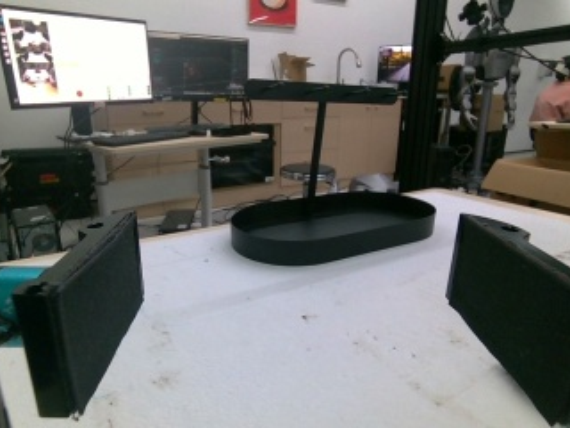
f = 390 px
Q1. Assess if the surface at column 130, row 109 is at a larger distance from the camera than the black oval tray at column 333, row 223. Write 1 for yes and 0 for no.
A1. 1

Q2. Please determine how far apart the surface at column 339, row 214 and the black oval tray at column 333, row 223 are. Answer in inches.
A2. 1.9 in.

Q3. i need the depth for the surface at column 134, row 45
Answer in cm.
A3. 167.0 cm.

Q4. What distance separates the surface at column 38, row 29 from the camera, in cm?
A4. 137.8 cm.

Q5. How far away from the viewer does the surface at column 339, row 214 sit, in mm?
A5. 615 mm.

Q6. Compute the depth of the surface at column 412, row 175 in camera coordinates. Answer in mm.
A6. 1567 mm.

